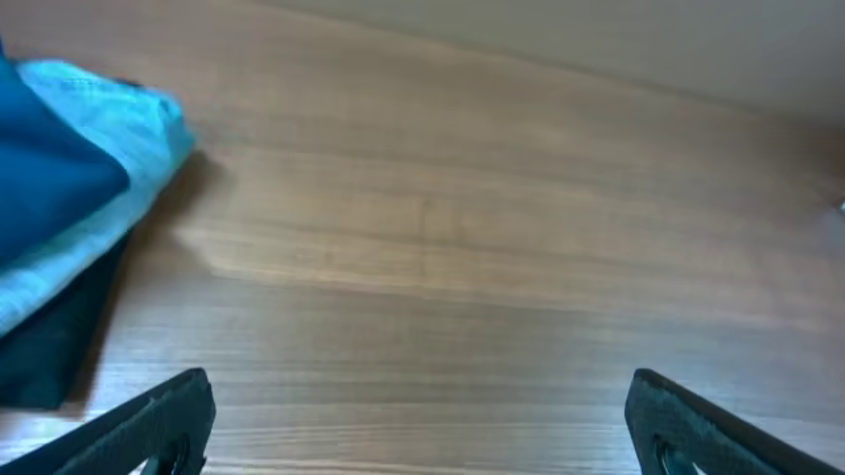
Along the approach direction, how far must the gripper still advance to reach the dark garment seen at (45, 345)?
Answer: 11.3cm forward.
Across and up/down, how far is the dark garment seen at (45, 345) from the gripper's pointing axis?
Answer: It's 20.8cm to the left and 8.4cm down.
